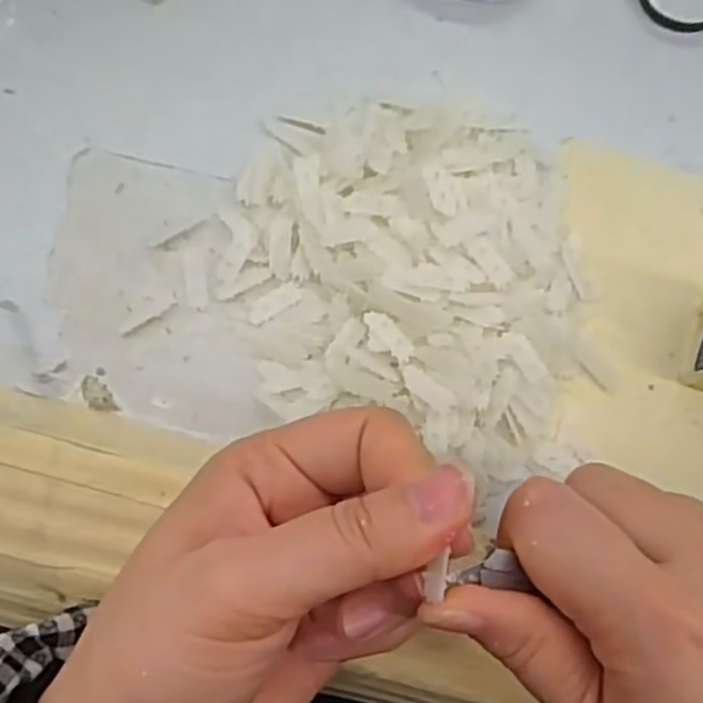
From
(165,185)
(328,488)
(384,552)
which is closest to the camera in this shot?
(384,552)

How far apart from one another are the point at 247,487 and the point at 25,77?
6.86 inches

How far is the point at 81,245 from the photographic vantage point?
272mm

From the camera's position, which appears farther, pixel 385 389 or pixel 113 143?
pixel 113 143

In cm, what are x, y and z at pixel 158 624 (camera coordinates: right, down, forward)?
(-4.2, 6.0, 16.1)

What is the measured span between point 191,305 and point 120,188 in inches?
1.79

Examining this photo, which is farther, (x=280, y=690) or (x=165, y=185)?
(x=165, y=185)

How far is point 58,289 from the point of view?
0.269 metres

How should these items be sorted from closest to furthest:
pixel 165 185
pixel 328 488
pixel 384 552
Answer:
1. pixel 384 552
2. pixel 328 488
3. pixel 165 185

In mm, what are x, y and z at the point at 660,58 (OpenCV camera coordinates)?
(108, -98, 289)

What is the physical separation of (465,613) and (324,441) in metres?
0.058

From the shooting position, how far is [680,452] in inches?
10.21

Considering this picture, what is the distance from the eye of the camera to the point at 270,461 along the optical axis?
0.196 m

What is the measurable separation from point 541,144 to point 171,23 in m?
0.133

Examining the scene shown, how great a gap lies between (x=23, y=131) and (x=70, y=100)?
0.061ft

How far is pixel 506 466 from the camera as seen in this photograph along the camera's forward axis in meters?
0.253

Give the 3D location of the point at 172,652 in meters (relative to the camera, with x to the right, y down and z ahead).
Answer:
(-0.038, 0.065, 0.157)

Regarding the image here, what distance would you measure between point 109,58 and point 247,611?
0.207 metres

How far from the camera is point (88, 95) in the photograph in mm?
283

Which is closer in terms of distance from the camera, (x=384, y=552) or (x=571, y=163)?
(x=384, y=552)

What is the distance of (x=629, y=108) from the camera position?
0.286m

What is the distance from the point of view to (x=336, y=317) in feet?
0.860

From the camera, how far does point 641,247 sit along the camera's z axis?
0.274 meters
